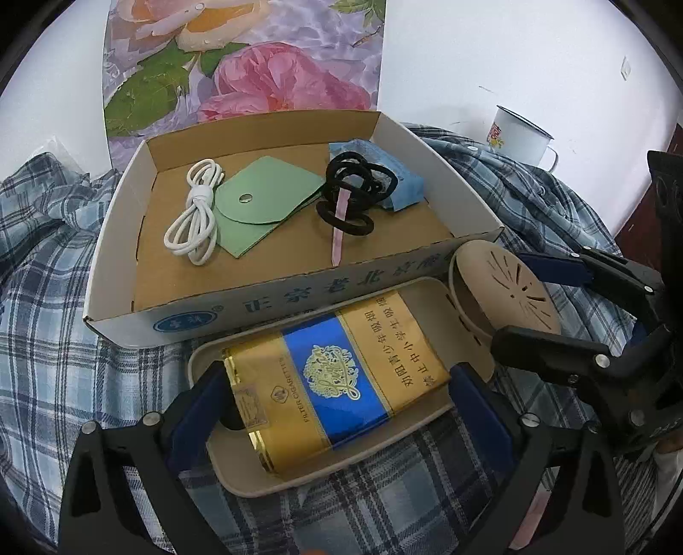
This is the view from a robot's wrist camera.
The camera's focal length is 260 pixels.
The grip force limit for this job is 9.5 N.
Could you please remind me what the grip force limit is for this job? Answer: The grip force limit for this job is 9.5 N.
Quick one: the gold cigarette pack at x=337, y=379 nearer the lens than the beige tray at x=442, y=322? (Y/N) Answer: Y
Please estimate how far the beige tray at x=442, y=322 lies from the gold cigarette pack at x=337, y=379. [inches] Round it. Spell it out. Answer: three inches
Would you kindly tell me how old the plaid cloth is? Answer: I can't tell the age of the plaid cloth from the photo.
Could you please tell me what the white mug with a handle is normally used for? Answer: It is normally used for holding drinks.
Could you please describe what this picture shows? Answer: A gripper reaches toward a gold and blue pack in a beige tray on plaid cloth, beside an open cardboard box holding a white cord, a green pouch and a black coiled item, with a white mug and a floral panel behind.
